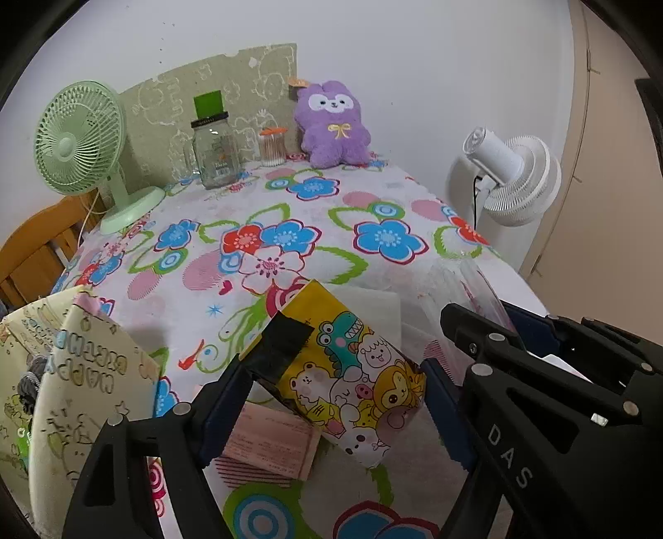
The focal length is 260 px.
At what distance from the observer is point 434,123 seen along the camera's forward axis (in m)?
0.550

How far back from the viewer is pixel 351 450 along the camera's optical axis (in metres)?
0.091

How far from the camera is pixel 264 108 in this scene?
1.463ft

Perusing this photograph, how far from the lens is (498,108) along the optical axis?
522 millimetres

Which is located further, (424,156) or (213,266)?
(424,156)

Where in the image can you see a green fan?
[79, 141]

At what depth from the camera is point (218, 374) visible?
16.5 centimetres

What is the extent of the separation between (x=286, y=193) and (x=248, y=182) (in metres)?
0.111

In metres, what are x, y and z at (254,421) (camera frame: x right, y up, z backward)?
(-0.048, -0.079, -0.134)

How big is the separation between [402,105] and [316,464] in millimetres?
706

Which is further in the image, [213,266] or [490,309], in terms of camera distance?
[213,266]

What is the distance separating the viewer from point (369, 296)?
0.611ft

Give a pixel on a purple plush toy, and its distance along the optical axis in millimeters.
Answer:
(334, 125), 404 millimeters

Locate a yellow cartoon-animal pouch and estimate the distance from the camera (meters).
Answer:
(348, 373), 0.099 meters

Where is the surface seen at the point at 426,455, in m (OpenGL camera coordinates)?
(0.056, -0.099, -0.122)

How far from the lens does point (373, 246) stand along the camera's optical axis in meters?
0.263

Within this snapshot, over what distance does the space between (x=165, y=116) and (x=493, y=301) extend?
66.2cm

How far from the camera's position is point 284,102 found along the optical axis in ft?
1.472

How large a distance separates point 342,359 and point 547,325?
3.93 inches

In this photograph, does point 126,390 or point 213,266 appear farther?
point 213,266

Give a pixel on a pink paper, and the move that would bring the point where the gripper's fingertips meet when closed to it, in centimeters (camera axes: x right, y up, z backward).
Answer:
(269, 444), offset (-3.7, -5.4, 0.5)
